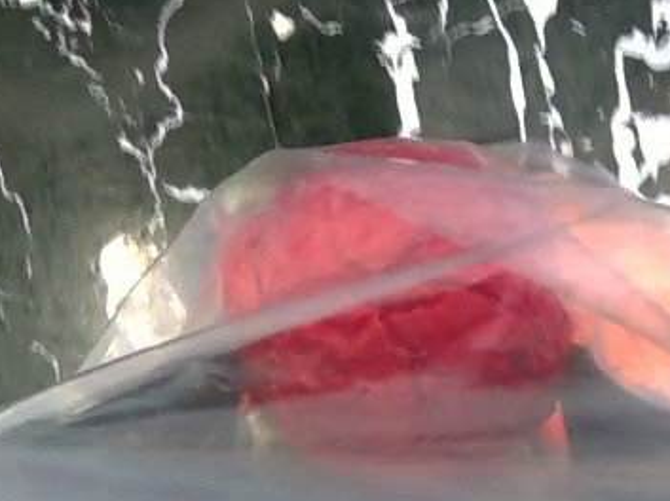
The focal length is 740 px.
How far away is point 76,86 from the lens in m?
0.237

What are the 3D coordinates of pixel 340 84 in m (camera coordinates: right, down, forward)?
(0.002, -0.052, 0.234)

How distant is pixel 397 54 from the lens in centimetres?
23.2

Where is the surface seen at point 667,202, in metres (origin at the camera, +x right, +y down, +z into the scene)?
(0.109, -0.016, 0.234)

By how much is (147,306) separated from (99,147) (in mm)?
52

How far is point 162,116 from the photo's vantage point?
23.7cm

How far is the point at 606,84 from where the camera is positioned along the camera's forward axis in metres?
0.230

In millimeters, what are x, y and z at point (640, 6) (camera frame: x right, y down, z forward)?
(97, -78, 227)

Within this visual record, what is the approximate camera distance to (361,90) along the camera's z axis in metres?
0.234

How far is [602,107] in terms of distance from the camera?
231mm

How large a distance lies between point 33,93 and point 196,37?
5.3 cm

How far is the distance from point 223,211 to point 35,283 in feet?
0.215

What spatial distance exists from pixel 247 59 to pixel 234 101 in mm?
13

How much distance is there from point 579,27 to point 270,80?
3.89 inches

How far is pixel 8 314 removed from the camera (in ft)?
0.809

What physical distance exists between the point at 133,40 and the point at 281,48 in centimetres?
4.5

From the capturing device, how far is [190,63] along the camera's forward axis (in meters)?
0.235

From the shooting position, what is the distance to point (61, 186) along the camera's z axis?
0.241 m
